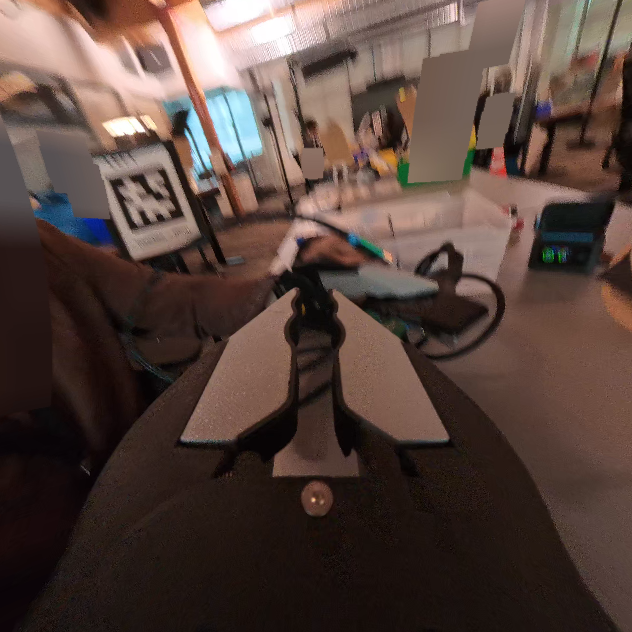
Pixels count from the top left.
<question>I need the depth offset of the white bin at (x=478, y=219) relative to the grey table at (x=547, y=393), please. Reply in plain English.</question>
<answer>Behind the grey table at (x=547, y=393), at a greater camera distance, sits the white bin at (x=478, y=219), by 195 millimeters.</answer>
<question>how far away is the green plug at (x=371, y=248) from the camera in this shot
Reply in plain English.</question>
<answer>The camera is separated from the green plug at (x=371, y=248) by 228 millimeters.</answer>
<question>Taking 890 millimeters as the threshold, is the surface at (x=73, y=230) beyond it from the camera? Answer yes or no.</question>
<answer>yes</answer>
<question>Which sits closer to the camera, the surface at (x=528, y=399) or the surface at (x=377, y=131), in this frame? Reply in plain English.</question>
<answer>Out of the surface at (x=528, y=399) and the surface at (x=377, y=131), closest to the camera is the surface at (x=528, y=399).</answer>
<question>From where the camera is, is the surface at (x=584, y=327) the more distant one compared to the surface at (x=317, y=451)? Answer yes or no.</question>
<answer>yes</answer>
